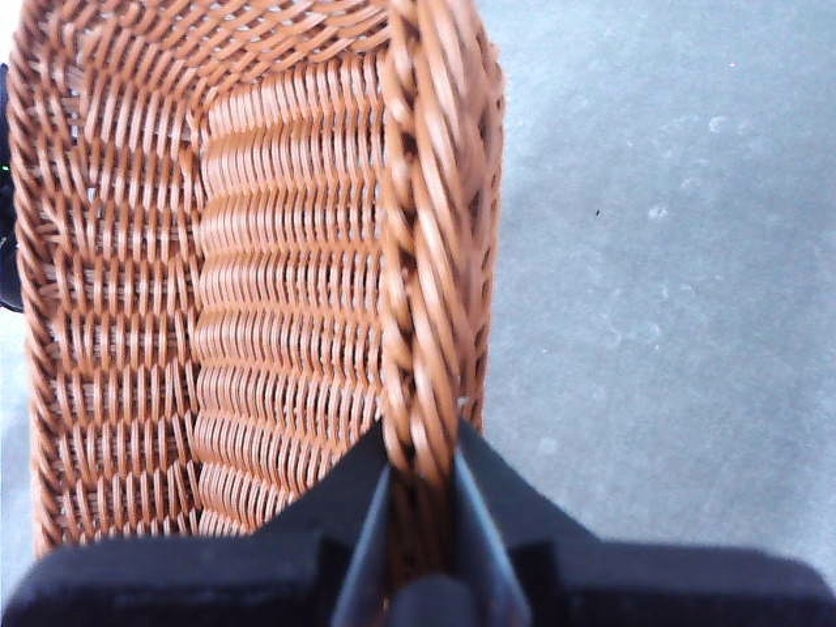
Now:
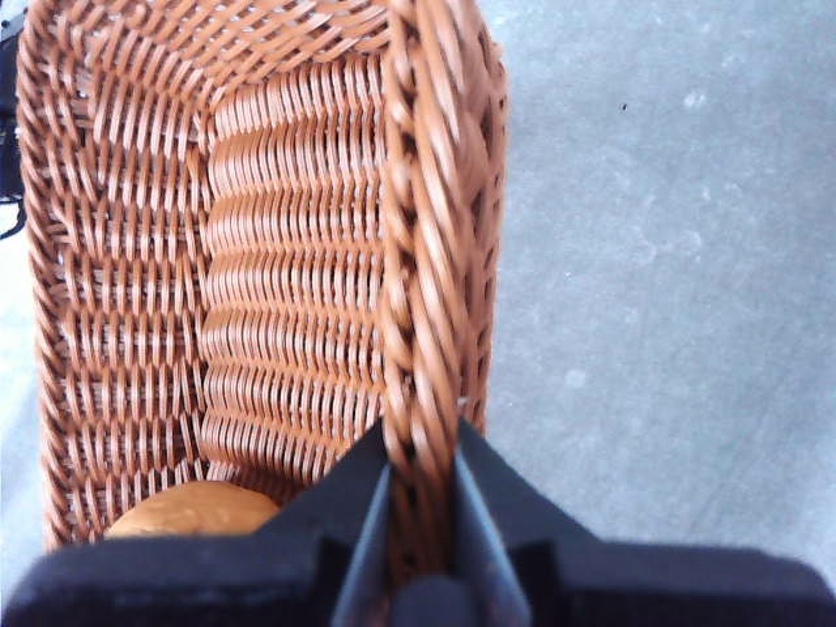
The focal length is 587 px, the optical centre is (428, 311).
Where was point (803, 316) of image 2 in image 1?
[745, 403]
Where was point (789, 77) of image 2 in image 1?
[736, 201]
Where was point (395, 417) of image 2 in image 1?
moved
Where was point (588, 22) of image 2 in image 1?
[569, 139]
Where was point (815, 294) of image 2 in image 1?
[755, 385]
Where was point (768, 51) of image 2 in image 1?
[719, 178]
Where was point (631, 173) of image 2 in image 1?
[602, 268]
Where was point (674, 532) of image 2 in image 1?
hidden
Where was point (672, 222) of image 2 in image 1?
[635, 313]
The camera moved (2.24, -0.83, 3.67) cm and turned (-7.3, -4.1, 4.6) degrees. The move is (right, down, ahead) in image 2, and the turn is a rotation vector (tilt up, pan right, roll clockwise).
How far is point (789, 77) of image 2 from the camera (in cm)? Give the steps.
Same point in image 1: (736, 201)
Lens distortion: small
Corrected for the turn = (736, 201) rotated by (7.3, 4.1, -4.6) degrees = (791, 86)
Parallax in y = 86 - 77 = 9 px, too small to triangulate
Depth by eye ≈ 33.7 cm
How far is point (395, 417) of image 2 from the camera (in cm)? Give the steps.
Same point in image 1: it moved, so can't triangulate
Depth by eye ≈ 10.9 cm
